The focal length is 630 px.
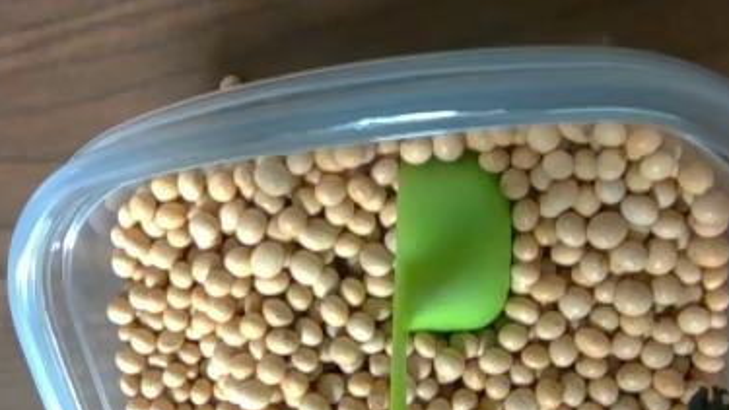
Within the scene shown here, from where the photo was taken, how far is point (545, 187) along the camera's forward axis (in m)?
0.131

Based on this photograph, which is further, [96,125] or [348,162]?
[96,125]

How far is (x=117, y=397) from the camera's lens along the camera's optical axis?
15.2 centimetres

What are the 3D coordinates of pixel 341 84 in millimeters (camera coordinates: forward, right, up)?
(110, -4, 21)

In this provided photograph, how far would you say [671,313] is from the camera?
0.431 feet

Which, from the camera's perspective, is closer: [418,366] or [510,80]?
[510,80]

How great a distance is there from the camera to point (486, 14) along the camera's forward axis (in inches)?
6.56

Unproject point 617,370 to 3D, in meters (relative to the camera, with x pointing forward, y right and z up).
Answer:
(0.139, 0.056, -0.037)

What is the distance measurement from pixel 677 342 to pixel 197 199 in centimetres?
10.8

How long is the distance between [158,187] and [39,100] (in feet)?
0.306

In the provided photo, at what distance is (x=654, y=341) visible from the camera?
0.134m

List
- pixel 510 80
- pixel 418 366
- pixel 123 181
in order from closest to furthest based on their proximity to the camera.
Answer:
pixel 510 80 → pixel 123 181 → pixel 418 366

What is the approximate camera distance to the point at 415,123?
0.355 feet

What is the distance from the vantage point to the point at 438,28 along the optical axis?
17.0cm

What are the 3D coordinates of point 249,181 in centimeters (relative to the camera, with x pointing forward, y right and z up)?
(13.6, -2.5, 0.5)

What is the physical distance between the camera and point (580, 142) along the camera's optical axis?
126 millimetres

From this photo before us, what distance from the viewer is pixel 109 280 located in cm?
14.8

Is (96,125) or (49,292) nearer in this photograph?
(49,292)

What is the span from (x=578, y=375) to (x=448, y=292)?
1.47 inches

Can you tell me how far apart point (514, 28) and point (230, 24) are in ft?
0.258

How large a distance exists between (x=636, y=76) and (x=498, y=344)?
0.230 ft

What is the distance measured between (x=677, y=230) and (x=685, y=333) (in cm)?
2.4

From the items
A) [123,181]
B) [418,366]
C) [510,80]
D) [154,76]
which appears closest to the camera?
[510,80]
